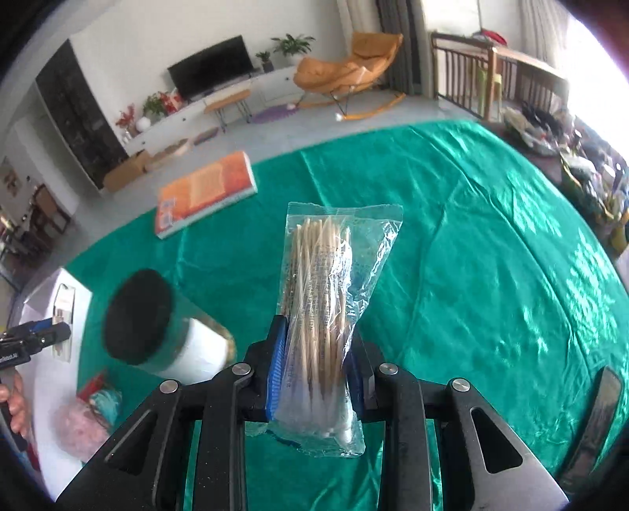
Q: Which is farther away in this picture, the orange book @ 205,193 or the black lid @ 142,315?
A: The orange book, I'd say.
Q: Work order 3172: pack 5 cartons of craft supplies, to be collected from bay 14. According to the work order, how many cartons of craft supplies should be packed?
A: The work order calls for 5 cartons.
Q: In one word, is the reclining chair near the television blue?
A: No
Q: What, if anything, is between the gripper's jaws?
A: The gripper is holding a clear plastic bag of thin wooden sticks.
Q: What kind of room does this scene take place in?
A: A living room
